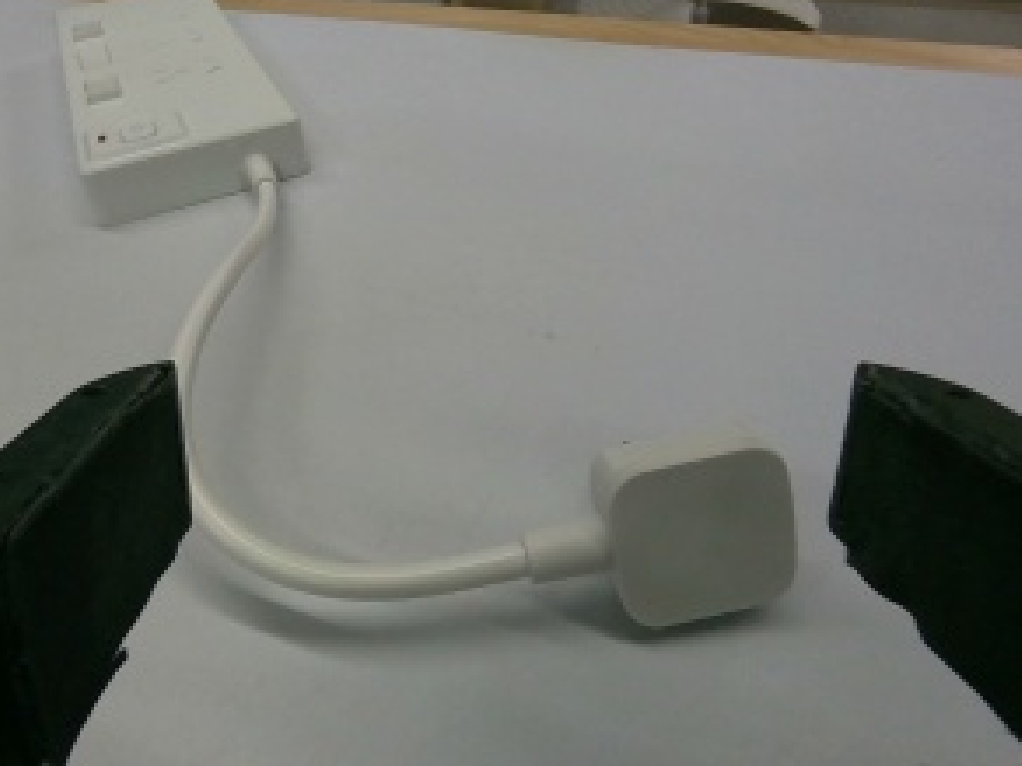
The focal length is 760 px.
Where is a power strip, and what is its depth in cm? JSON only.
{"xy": [173, 92], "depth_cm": 32.9}
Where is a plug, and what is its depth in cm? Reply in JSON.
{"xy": [698, 519], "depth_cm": 14.7}
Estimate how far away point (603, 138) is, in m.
0.321
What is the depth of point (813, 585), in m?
0.165
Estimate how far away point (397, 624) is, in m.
0.165
